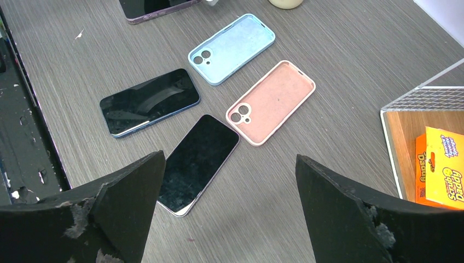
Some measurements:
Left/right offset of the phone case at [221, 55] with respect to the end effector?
0.019 m left

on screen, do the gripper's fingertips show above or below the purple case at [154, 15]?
below

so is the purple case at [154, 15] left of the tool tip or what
yes

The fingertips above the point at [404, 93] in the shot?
no

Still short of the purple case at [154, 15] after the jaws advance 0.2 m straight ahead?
yes

